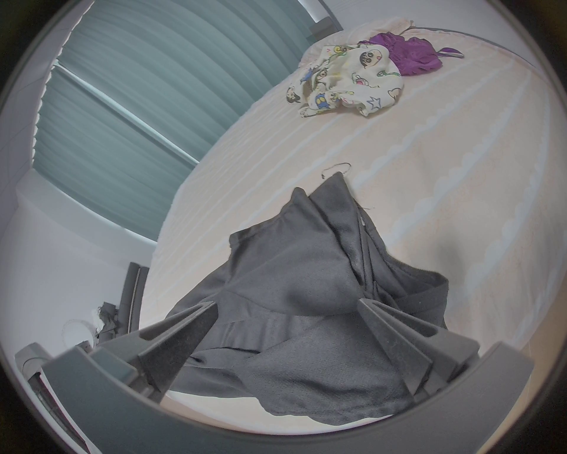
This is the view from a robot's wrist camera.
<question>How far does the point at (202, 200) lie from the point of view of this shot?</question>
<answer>Looks like 21.0in.</answer>
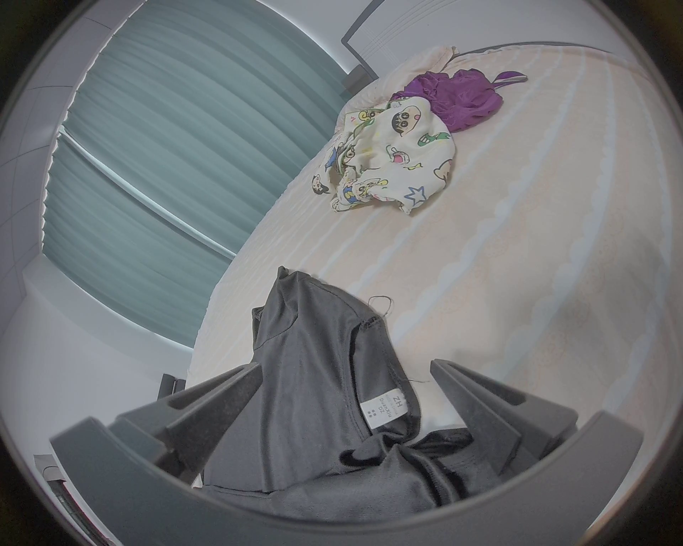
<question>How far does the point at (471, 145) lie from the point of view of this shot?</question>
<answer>Looks like 7.3in.</answer>
